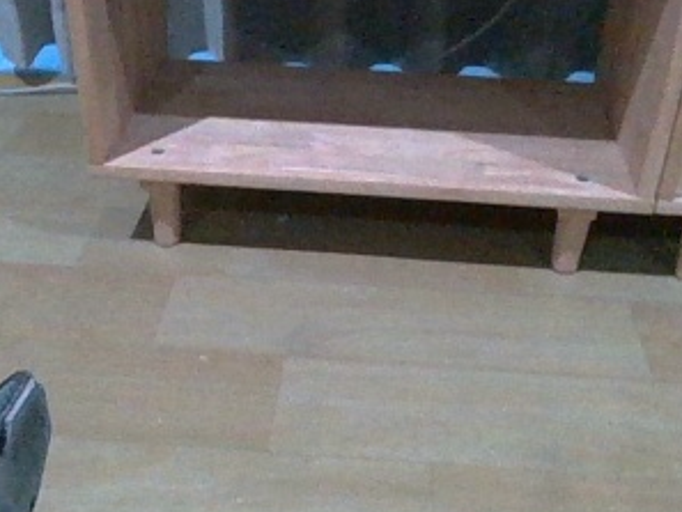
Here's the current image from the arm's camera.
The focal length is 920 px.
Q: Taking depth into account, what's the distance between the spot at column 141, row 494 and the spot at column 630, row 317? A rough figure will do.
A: 53 centimetres.
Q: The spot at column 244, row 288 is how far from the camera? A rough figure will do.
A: 98 centimetres.
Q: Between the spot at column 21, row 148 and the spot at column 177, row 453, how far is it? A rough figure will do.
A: 58 centimetres.
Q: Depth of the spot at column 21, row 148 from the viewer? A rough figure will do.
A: 119 centimetres.
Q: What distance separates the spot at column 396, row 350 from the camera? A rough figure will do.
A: 91 centimetres.
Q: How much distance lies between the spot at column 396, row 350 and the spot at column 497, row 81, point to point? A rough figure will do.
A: 42 centimetres.
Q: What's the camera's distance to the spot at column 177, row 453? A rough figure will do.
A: 79 centimetres.
